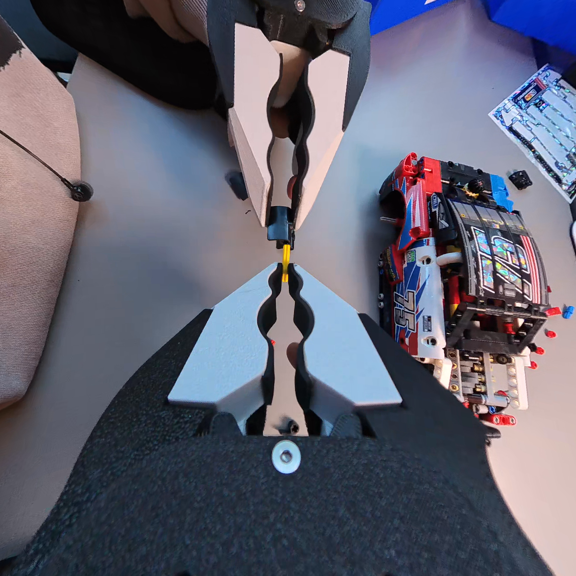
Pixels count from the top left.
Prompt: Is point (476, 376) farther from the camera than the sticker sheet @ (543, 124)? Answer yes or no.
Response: No.

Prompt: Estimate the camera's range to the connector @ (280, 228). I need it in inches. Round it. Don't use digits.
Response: Six inches.

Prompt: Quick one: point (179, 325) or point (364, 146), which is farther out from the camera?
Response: Point (364, 146).

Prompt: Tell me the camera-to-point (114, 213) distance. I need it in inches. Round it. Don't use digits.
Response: Eight inches.

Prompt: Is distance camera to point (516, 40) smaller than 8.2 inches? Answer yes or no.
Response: No.

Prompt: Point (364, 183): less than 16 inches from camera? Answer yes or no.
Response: Yes.

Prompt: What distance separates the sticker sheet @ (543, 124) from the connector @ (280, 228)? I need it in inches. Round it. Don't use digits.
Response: Eighteen inches.

